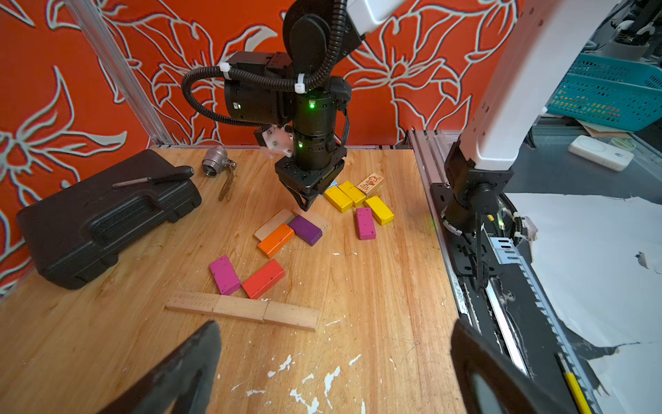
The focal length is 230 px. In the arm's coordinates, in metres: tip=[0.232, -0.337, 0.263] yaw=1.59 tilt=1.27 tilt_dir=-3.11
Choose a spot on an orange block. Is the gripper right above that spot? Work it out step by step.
Orange block: at (279, 237)
Going straight down, the gripper lands at: (349, 410)
Offset right in the picture ~ -0.113 m
Offset up in the picture ~ 0.222 m
Picture right, in the arm's axes = (cos(yaw), sin(yaw)) = (cos(1.59), sin(1.59)) = (-0.019, 1.000)
Picture up, in the arm's axes = (-sin(yaw), cos(yaw)) = (-1.000, -0.019)
Move = offset right * picture right + offset up * picture up = -0.113 * (-0.019, 1.000) + 0.222 * (-1.000, -0.019) = (-0.220, -0.117) m
Goal = tip + move = (0.232, -0.337) + (-0.220, -0.117) = (0.012, -0.454) m
Length of the move = sqrt((-0.220)**2 + (-0.117)**2) = 0.249 m
Lined up (within 0.02 m)? 0.249 >= 0.02, so no
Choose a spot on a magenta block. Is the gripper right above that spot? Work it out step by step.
Magenta block: at (366, 232)
Going straight down, the gripper lands at: (349, 410)
Offset right in the picture ~ 0.043 m
Offset up in the picture ~ 0.228 m
Picture right, in the arm's axes = (cos(yaw), sin(yaw)) = (cos(1.59), sin(1.59)) = (-0.019, 1.000)
Picture up, in the arm's axes = (-sin(yaw), cos(yaw)) = (-1.000, -0.019)
Move = offset right * picture right + offset up * picture up = 0.043 * (-0.019, 1.000) + 0.228 * (-1.000, -0.019) = (-0.229, 0.039) m
Goal = tip + move = (0.232, -0.337) + (-0.229, 0.039) = (0.003, -0.298) m
Length of the move = sqrt((-0.229)**2 + 0.039**2) = 0.232 m
Lined up (within 0.02 m)? 0.232 >= 0.02, so no
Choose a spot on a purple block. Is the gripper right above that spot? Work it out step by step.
Purple block: at (307, 230)
Going straight down, the gripper lands at: (349, 410)
Offset right in the picture ~ -0.064 m
Offset up in the picture ~ 0.235 m
Picture right, in the arm's axes = (cos(yaw), sin(yaw)) = (cos(1.59), sin(1.59)) = (-0.019, 1.000)
Picture up, in the arm's axes = (-sin(yaw), cos(yaw)) = (-1.000, -0.019)
Move = offset right * picture right + offset up * picture up = -0.064 * (-0.019, 1.000) + 0.235 * (-1.000, -0.019) = (-0.234, -0.068) m
Goal = tip + move = (0.232, -0.337) + (-0.234, -0.068) = (-0.002, -0.405) m
Length of the move = sqrt((-0.234)**2 + (-0.068)**2) = 0.244 m
Lined up (within 0.02 m)? 0.244 >= 0.02, so no
